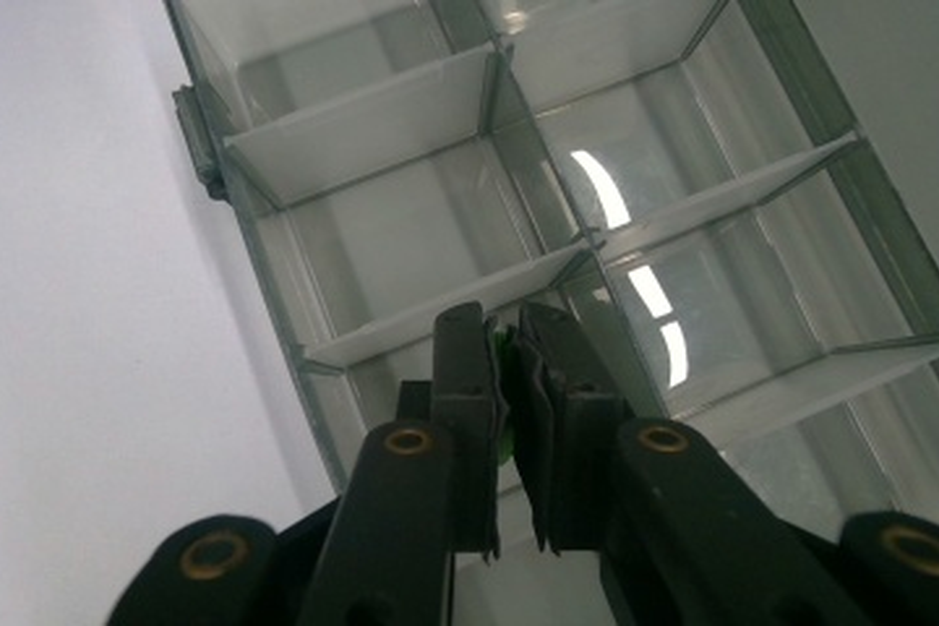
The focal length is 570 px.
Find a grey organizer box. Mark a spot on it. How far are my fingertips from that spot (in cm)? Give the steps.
Where the fingertips would meet: pixel (495, 345), depth ≈ 11.2 cm
Grey organizer box: pixel (596, 157), depth ≈ 16.4 cm
Ahead = object depth - fingertip depth = 16.4 - 11.2 = 5.2 cm
Right of the fingertips ≈ 3.3 cm
Down from the fingertips ≈ -5.1 cm
Distance = sqrt(ahead^2 + right^2 + down^2) = sqrt(5.2^2 + 3.3^2 + (-5.1)^2) = 8.0 cm
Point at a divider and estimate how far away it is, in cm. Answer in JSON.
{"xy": [744, 189], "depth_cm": 12.7}
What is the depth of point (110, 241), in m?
0.16
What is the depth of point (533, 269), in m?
0.12
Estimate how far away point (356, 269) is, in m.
0.16
